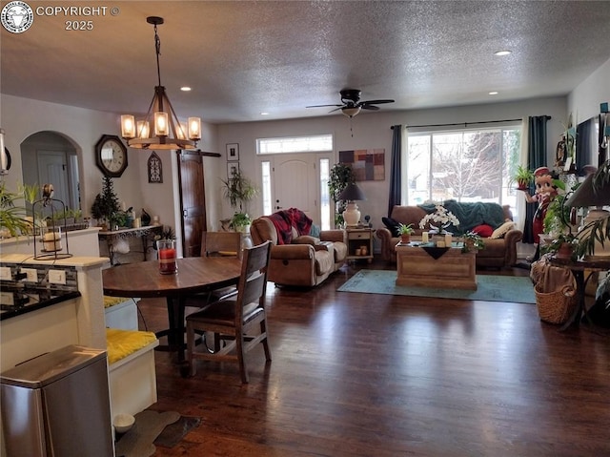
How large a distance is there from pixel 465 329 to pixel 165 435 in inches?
104

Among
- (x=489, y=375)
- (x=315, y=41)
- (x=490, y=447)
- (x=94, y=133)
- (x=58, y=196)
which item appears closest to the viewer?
(x=490, y=447)

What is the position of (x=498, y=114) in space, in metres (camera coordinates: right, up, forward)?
(3.12, 1.84, 6.80)

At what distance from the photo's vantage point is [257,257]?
285 cm

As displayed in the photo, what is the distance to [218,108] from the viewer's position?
6355mm

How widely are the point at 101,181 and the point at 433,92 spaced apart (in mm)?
4897

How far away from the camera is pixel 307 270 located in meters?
5.21

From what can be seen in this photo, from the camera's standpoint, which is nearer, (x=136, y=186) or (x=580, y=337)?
(x=580, y=337)

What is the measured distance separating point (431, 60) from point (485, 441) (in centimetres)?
336

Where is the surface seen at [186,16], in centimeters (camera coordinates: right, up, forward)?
(-80, 143, 287)

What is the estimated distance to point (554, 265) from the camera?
3.71 meters

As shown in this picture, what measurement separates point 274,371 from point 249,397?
0.37 metres

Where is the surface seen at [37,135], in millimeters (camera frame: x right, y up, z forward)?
(-4460, 1542, 7062)

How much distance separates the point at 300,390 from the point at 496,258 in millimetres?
4498

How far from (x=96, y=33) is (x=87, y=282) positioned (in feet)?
6.89

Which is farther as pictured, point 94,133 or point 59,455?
point 94,133

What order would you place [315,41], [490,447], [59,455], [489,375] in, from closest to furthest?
[59,455] < [490,447] < [489,375] < [315,41]

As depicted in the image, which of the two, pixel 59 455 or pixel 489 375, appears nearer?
pixel 59 455

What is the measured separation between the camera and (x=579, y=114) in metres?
5.49

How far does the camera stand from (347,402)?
8.52 ft

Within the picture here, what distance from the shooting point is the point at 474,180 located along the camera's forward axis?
7.14 metres

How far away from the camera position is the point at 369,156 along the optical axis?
24.8 feet

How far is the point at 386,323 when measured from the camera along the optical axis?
3979 millimetres
